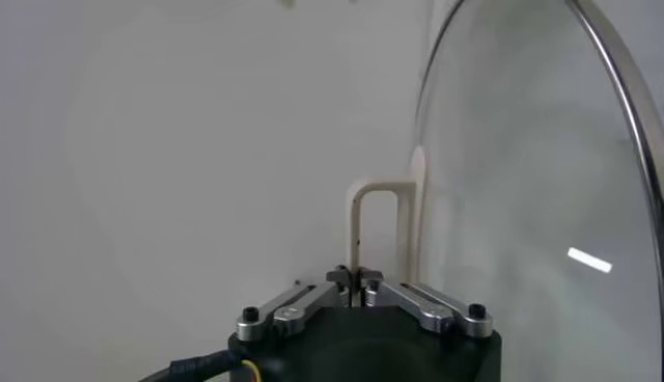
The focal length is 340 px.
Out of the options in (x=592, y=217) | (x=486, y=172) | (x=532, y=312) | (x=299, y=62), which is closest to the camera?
(x=592, y=217)

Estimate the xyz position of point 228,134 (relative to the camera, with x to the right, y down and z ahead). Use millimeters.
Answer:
(-197, -118, 651)

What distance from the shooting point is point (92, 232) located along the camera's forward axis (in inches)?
28.63

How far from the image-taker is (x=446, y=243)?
418mm

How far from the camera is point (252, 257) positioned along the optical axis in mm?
730

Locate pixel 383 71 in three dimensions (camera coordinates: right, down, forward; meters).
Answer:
(0.091, -0.222, 0.604)

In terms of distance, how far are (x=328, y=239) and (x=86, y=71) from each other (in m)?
0.552

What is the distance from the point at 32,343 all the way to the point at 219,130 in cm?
71.6

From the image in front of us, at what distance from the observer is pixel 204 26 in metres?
0.585

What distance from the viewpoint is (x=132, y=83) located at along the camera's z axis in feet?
2.052

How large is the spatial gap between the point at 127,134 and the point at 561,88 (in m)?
0.702

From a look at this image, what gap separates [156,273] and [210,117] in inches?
14.52

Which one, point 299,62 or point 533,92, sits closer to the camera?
point 533,92

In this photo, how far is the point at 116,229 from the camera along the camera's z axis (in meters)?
0.722

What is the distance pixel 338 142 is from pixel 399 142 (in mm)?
115

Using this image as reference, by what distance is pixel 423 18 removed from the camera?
57.1 centimetres

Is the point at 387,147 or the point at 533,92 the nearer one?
the point at 533,92

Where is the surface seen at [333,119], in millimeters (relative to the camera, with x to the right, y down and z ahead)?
(3, -142, 634)

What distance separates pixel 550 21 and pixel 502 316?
213 millimetres

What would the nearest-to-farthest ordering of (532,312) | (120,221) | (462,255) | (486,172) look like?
(532,312), (486,172), (462,255), (120,221)

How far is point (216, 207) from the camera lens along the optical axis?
2.285ft

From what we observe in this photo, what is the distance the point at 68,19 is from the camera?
0.595 m
